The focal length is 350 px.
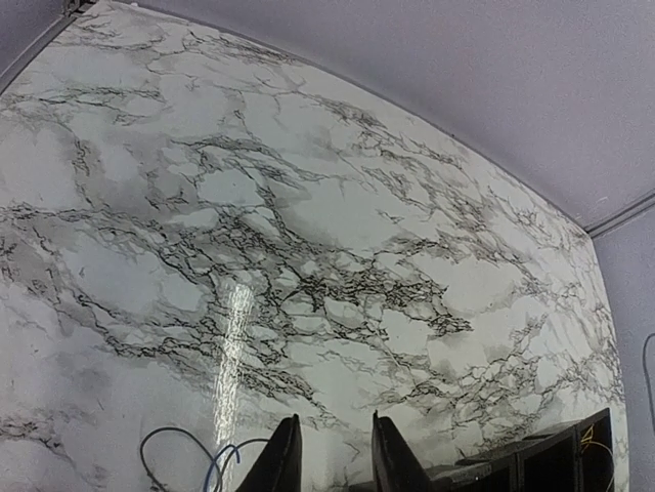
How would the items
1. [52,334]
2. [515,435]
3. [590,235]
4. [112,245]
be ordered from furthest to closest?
[590,235] → [515,435] → [112,245] → [52,334]

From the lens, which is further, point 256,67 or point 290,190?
point 256,67

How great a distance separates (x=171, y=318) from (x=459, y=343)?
0.28 metres

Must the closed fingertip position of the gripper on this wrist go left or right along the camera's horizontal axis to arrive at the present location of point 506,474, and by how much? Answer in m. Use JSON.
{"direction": "right", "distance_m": 0.131}

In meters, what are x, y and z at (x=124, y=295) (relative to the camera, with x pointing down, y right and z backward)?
(0.030, -0.148, -0.212)

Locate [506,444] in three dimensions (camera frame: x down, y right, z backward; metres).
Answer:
(0.215, 0.194, -0.316)

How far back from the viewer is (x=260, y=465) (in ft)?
0.21

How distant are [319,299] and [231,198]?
11.4 cm

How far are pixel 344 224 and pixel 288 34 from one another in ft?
0.96

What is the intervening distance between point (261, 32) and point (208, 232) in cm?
31.7

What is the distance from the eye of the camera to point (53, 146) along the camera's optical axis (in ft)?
0.72

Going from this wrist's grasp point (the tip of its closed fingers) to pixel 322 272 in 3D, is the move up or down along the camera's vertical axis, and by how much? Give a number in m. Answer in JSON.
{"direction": "up", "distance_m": 0.036}

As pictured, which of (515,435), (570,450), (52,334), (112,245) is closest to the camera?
(52,334)

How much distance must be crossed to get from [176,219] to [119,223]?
0.154 ft

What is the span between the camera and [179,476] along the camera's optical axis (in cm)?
17.9

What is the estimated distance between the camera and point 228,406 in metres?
0.22

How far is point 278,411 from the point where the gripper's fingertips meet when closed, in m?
0.16

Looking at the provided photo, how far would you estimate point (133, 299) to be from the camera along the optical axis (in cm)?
21.4

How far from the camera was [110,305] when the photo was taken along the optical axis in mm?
204

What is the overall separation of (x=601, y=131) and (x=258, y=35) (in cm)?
61.5

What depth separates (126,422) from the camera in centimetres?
17.8

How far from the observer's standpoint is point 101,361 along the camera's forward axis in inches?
7.34

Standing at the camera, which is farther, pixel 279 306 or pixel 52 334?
pixel 279 306

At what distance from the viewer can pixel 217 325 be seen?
23.7 cm

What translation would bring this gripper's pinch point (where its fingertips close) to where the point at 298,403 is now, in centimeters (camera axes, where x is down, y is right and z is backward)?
(5.9, -2.8, -14.7)

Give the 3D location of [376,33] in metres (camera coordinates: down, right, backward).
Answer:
(-0.298, 0.057, -0.404)
